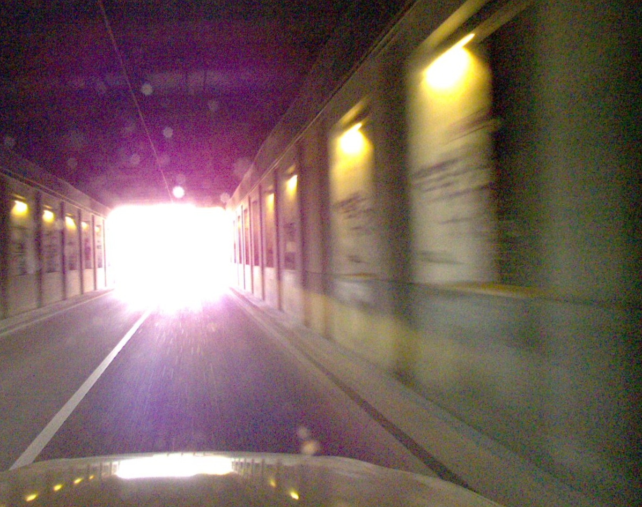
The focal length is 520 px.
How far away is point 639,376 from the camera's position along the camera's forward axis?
130 inches

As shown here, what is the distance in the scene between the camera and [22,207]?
1440cm

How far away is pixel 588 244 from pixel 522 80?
3.76ft

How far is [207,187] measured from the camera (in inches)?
863

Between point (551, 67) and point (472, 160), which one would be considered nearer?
point (551, 67)

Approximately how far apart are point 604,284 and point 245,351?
18.8ft

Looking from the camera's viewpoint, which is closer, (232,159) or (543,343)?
(543,343)

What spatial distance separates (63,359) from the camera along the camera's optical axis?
725cm

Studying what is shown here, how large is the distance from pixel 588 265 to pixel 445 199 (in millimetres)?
2119

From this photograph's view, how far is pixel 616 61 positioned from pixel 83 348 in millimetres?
7800

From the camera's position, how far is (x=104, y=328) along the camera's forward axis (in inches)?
423

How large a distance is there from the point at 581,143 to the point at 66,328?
10.4m

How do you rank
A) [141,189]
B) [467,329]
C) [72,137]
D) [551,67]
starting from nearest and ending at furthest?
[551,67] → [467,329] → [72,137] → [141,189]

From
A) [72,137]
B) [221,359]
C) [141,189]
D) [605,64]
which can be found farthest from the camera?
[141,189]

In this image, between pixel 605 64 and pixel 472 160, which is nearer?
pixel 605 64

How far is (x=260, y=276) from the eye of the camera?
1743 centimetres

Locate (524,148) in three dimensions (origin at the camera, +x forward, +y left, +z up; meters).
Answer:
(3.94, -1.28, 0.69)

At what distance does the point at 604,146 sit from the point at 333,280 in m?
5.48

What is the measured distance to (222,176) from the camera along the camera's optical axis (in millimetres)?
19487

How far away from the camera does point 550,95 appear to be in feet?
12.1

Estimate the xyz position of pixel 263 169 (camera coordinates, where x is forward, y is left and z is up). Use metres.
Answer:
(16.42, 1.89, 2.62)

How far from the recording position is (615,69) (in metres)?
3.36

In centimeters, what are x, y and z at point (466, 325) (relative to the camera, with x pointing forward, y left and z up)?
(472, -112, -58)
